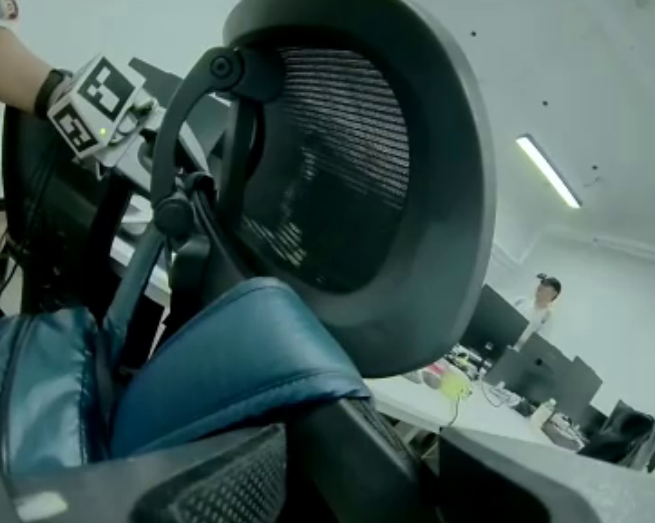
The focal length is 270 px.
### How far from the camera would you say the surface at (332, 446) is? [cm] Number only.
8.8

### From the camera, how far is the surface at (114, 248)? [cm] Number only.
55.1

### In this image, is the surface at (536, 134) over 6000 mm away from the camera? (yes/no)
no

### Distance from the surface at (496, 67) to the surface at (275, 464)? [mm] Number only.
3406

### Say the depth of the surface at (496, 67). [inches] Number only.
86.6

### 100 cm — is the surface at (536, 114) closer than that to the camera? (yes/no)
no

